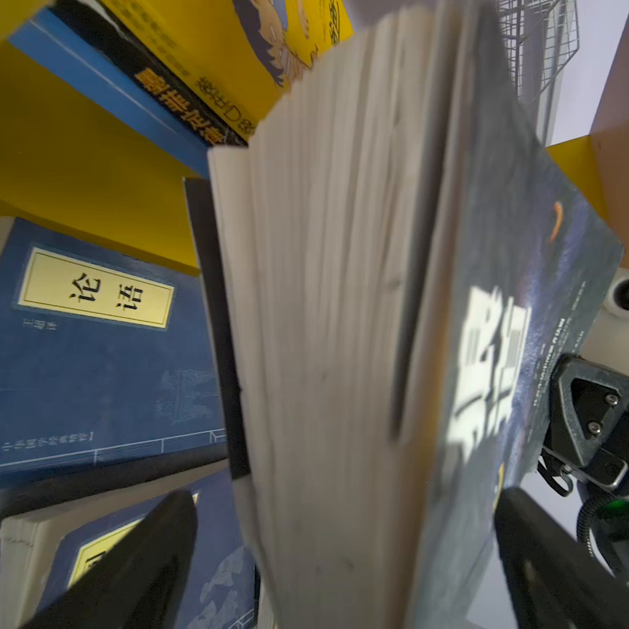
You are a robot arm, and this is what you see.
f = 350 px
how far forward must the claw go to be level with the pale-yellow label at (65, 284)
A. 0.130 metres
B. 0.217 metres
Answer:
A
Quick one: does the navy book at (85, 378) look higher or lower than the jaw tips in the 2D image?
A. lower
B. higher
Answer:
B
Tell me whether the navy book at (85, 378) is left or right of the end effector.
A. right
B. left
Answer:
B
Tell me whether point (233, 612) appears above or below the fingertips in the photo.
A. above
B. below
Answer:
B
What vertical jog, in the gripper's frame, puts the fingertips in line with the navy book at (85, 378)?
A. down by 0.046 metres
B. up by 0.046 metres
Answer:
A
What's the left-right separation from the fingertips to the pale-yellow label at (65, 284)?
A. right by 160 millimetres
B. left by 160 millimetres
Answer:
B
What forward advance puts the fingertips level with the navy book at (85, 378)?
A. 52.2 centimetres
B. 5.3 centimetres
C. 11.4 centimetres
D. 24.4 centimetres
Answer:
C
